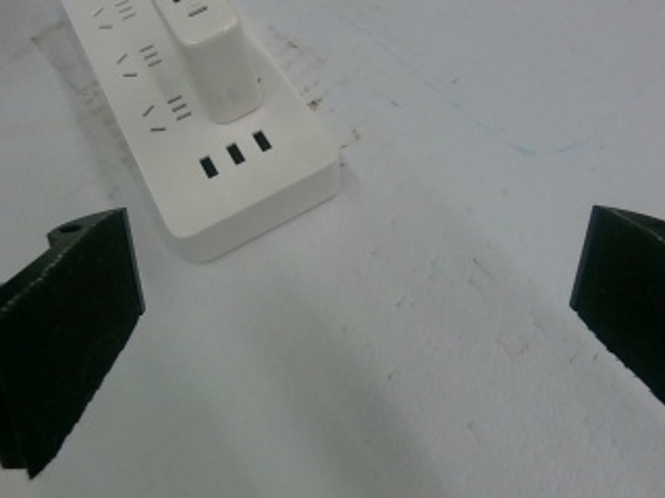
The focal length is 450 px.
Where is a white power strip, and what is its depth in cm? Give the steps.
Location: (233, 146)
Endpoints: (125, 136), (271, 62)
Size in the image = √((271 - 125)² + (136 - 62)²) = 164 px
Physical size ≈ 8.3 cm
Distance = focal length × physical size / size in the image = 450 × 8.3 / 164 = 22.8 cm
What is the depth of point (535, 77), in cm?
26.1
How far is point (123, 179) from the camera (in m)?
0.25
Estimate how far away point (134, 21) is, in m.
0.25
